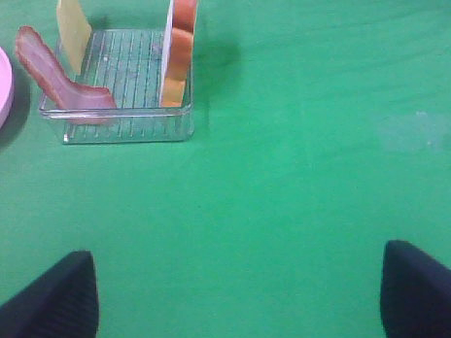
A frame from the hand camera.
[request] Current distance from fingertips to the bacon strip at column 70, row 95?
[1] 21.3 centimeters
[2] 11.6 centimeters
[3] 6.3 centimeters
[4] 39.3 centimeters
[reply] [4]
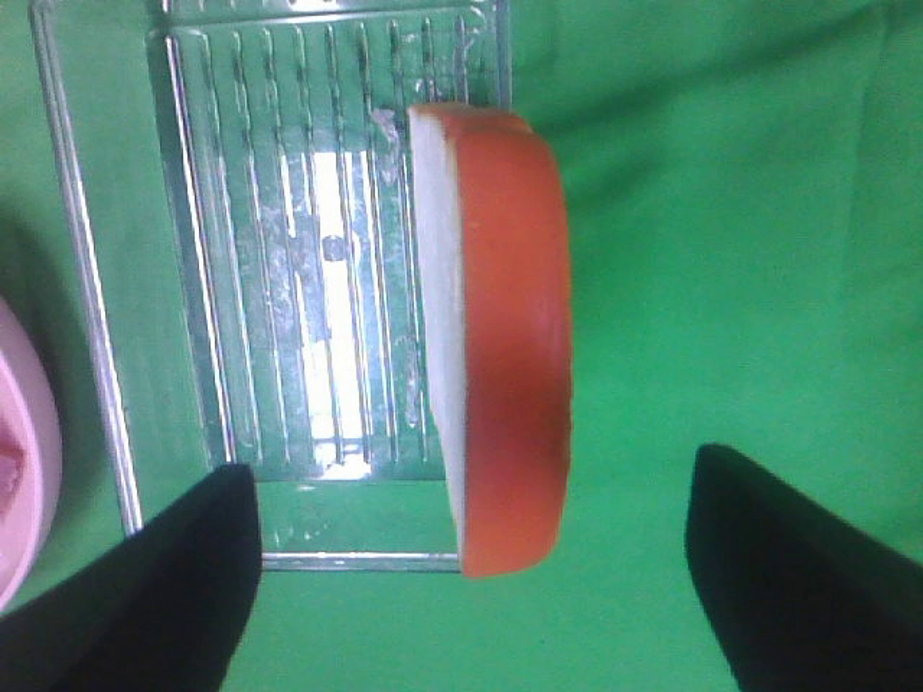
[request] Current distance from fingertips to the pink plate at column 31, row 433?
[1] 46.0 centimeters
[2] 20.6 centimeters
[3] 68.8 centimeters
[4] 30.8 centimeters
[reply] [2]
